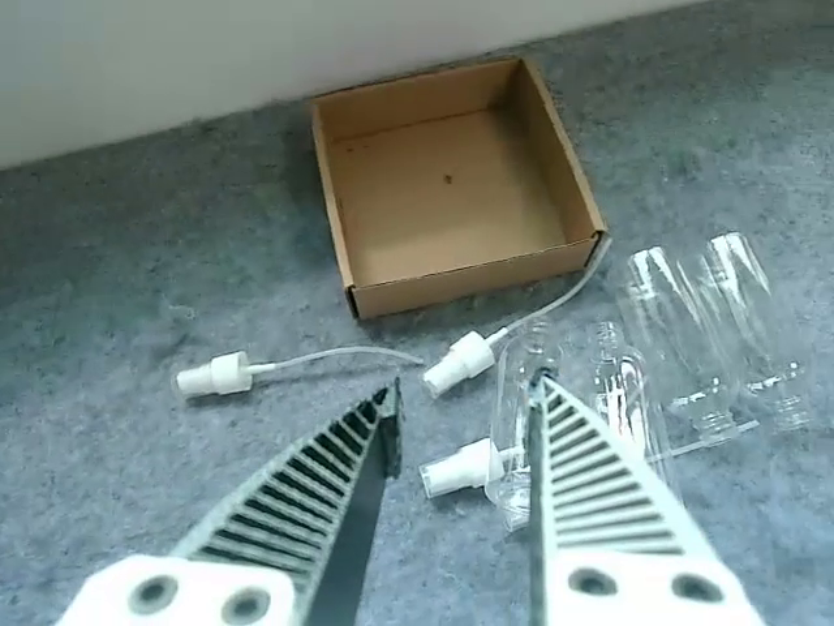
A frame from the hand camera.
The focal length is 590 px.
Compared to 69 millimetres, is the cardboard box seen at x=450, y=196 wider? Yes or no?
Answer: yes
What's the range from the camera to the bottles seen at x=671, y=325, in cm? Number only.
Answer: 35.3
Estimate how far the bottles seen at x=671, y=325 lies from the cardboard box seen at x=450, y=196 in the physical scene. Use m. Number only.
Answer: 0.166
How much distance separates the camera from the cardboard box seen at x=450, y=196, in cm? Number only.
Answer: 41.0
